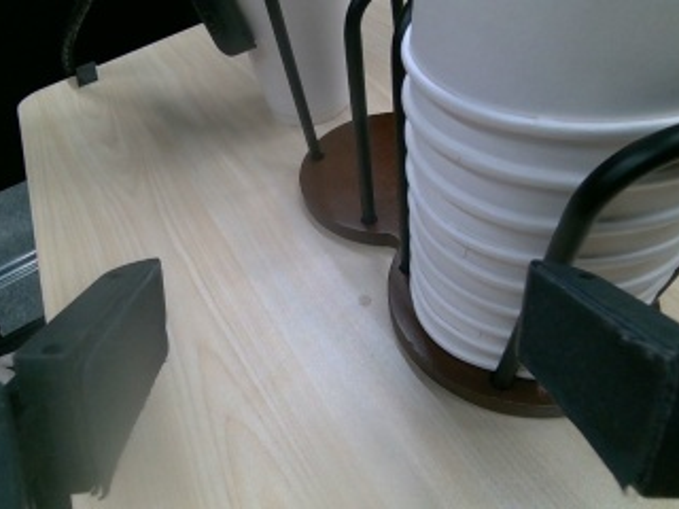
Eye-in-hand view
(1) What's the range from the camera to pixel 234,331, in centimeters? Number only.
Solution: 22.2
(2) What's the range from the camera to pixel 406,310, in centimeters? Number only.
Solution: 20.5
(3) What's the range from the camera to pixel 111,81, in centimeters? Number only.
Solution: 42.8
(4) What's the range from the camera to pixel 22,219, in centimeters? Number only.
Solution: 129.2
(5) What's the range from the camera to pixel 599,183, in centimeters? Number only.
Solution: 9.5
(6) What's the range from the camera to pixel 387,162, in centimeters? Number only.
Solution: 27.1
